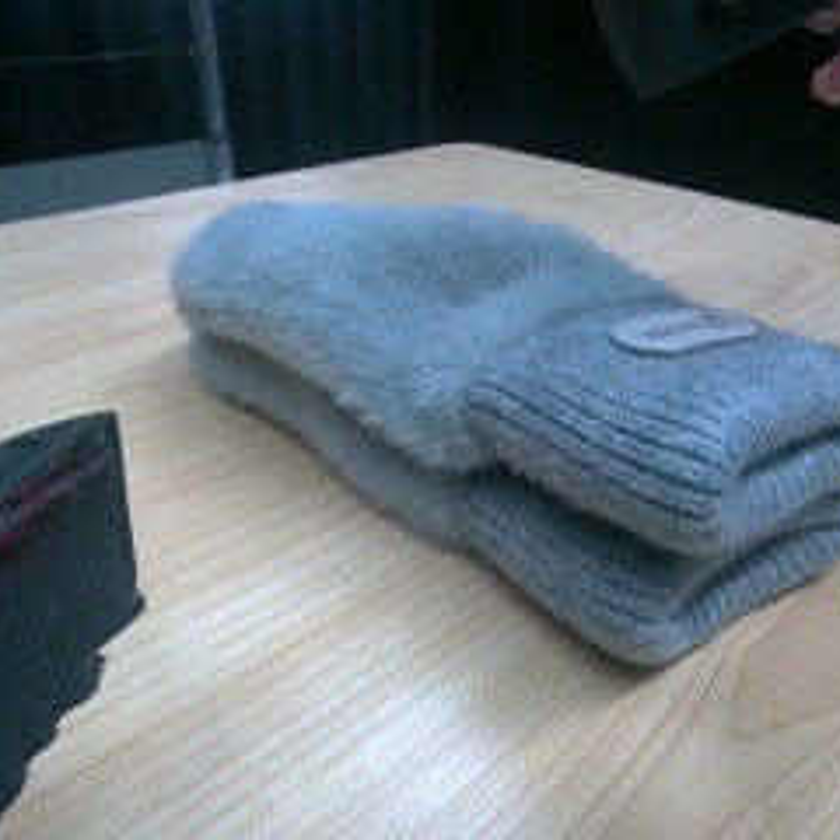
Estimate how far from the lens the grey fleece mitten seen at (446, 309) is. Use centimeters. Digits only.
19.7
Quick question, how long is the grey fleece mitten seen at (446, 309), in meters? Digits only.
0.191
